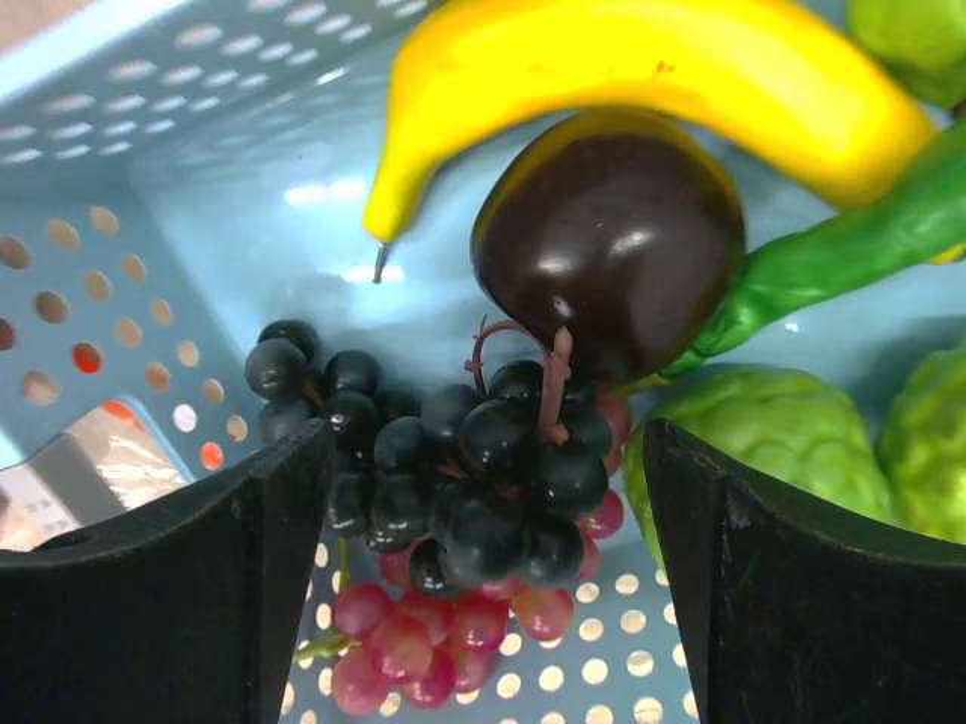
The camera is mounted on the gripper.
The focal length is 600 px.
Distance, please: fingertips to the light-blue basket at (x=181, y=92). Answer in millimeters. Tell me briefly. The fingertips are 105 millimetres from the light-blue basket.
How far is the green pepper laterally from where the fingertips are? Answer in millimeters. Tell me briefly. Just about 76 millimetres to the right.
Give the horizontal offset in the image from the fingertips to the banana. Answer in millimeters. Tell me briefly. It comes to 32 millimetres to the right.
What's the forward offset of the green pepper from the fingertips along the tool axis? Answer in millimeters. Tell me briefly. The green pepper: 15 millimetres.
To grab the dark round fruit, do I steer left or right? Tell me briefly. Going by the photo, right.
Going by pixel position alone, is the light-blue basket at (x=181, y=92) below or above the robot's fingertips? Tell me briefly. In the shot, the light-blue basket at (x=181, y=92) is above the robot's fingertips.
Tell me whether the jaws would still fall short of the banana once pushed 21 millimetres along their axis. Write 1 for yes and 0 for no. 1
